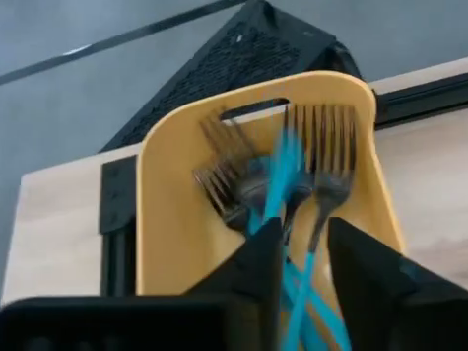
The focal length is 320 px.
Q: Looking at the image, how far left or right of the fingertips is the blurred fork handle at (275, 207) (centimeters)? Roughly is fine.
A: Looks like 1 cm left.
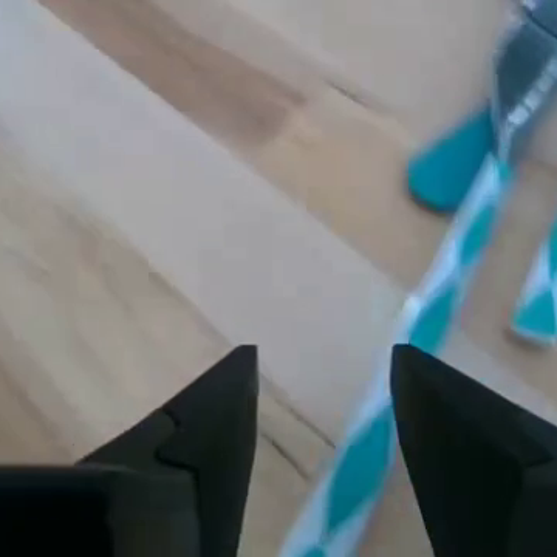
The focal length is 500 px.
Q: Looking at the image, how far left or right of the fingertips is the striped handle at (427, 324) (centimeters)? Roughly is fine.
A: Looks like 3 cm right.
